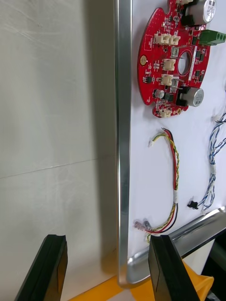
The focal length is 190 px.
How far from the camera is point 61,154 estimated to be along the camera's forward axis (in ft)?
0.502

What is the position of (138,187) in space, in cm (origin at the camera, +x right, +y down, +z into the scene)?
(3.3, 4.2, 21.0)

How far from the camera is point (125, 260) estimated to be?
0.681 feet

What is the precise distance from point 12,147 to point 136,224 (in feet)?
0.581

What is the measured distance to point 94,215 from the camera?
0.651 feet

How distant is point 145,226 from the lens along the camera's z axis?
9.62 inches

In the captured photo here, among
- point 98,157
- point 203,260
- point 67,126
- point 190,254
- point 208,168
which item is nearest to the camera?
point 67,126

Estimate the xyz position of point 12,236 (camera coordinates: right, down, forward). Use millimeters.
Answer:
(-84, 75, 160)

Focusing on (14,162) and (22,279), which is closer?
(14,162)

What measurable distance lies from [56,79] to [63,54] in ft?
0.057

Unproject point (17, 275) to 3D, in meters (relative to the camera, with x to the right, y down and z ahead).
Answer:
(-0.090, 0.122, 0.179)

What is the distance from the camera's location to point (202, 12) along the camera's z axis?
5.30 inches

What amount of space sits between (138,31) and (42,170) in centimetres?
13.3

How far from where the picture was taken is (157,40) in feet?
0.456

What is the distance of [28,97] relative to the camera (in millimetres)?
125

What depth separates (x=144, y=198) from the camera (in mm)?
222

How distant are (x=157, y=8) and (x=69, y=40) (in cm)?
6.9

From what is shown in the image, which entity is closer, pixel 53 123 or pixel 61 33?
pixel 61 33

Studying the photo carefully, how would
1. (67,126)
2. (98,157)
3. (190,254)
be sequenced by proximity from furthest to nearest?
1. (190,254)
2. (98,157)
3. (67,126)

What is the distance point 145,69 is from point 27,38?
8.5cm

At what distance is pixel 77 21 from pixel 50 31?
2.0 cm

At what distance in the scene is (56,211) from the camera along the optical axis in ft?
0.568

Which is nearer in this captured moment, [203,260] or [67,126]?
[67,126]
